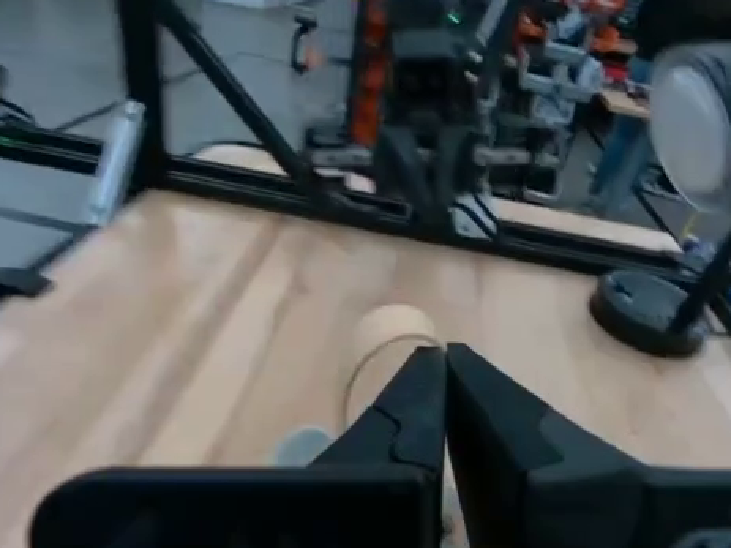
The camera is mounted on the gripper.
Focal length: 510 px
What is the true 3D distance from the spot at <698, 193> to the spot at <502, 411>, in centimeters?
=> 38.9 centimeters
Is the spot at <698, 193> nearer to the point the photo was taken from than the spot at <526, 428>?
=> no
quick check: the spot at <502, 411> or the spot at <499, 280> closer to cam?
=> the spot at <502, 411>
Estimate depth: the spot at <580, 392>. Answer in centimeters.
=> 44.5 centimeters
